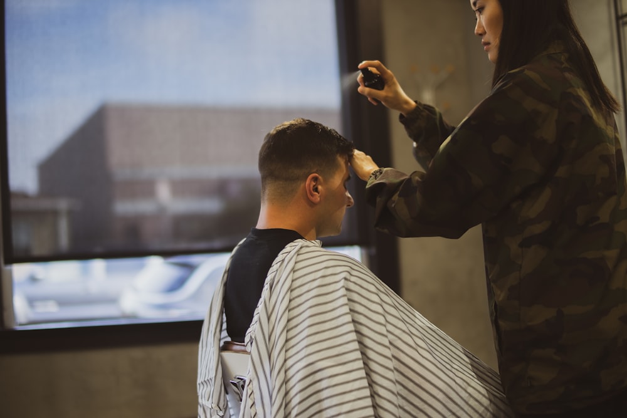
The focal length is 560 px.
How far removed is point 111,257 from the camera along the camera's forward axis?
9.90 ft

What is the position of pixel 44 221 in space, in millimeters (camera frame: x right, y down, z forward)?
(-1433, 67, 2973)

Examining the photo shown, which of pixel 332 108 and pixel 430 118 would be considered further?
pixel 332 108

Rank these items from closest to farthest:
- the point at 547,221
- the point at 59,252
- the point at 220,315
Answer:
1. the point at 547,221
2. the point at 220,315
3. the point at 59,252

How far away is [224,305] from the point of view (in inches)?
58.4

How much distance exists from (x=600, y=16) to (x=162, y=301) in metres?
2.69

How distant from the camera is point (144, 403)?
3.00 meters

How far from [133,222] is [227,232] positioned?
52cm

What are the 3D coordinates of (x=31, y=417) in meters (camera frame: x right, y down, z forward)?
(-1.47, 1.08, 2.90)

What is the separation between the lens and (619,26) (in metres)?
2.59

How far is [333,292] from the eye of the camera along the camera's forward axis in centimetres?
122

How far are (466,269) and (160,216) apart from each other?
189 centimetres

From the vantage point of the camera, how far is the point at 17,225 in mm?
2949

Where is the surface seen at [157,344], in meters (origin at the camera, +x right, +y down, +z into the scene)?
(-0.85, 0.73, 3.02)

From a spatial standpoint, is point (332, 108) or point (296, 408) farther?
point (332, 108)

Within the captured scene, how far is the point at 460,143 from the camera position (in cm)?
115

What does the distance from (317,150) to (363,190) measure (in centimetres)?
178

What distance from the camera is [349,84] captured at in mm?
3438

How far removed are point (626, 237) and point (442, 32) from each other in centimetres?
272

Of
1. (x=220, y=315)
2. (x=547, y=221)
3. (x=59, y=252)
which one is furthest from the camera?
(x=59, y=252)

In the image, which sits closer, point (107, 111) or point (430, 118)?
point (430, 118)

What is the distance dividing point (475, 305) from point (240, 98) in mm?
1931

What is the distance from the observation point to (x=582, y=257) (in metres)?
1.11
